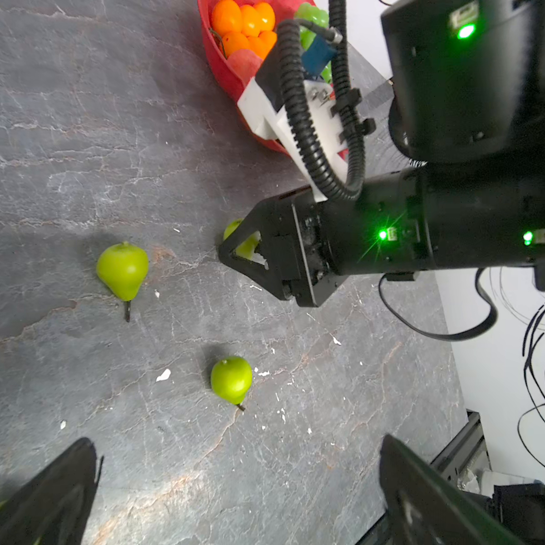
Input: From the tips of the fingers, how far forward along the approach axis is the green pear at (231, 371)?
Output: 10.9 cm
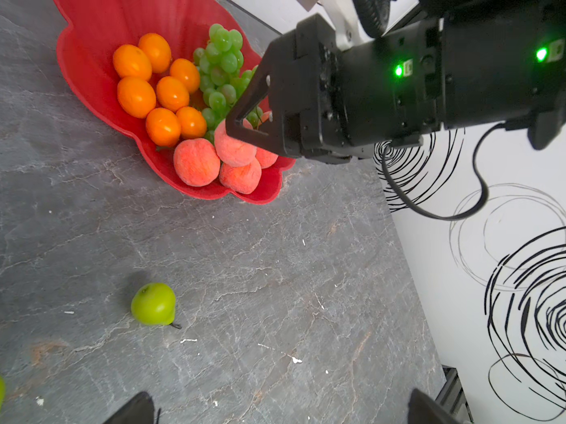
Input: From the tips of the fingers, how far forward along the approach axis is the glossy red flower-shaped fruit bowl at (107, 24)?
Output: 24.6 cm
